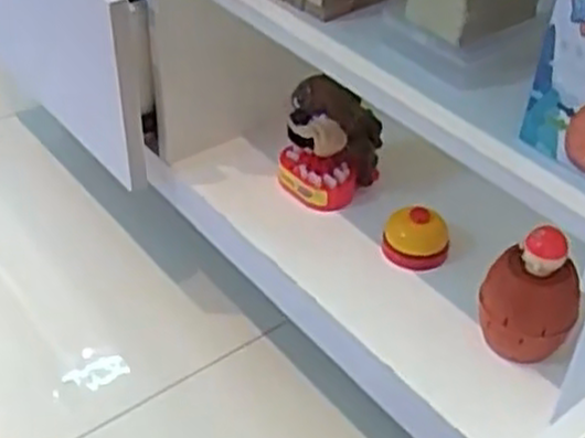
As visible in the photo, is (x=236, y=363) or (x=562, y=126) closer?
(x=562, y=126)

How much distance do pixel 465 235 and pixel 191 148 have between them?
1.019 feet

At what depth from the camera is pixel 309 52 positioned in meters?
0.680

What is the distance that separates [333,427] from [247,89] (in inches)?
14.25

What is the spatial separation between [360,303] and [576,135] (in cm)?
32.9

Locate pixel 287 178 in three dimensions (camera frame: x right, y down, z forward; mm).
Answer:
(-5, -41, 868)

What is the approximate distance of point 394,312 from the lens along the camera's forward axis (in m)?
0.790

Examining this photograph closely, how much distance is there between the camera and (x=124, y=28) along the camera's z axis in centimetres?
83.1

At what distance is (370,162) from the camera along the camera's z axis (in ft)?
2.815

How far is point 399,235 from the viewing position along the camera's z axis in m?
0.796

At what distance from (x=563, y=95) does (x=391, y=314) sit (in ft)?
1.062

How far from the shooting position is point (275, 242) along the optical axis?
84.1cm

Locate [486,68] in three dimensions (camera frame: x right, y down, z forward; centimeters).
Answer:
(13.7, -10.6, 60.7)

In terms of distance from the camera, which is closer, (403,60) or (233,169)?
(403,60)

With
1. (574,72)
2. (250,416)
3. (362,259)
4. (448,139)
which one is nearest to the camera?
(574,72)

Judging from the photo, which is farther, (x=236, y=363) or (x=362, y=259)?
(x=236, y=363)

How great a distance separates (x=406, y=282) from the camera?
2.607ft

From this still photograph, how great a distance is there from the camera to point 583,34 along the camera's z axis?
49.6cm

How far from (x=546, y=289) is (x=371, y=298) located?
18.1 centimetres

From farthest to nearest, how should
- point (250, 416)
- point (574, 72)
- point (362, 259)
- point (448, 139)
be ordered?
point (250, 416)
point (362, 259)
point (448, 139)
point (574, 72)

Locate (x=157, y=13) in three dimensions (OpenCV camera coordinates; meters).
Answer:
(-0.128, -0.194, 0.808)

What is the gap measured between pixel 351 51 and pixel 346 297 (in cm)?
25.6

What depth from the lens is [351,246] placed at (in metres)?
0.821
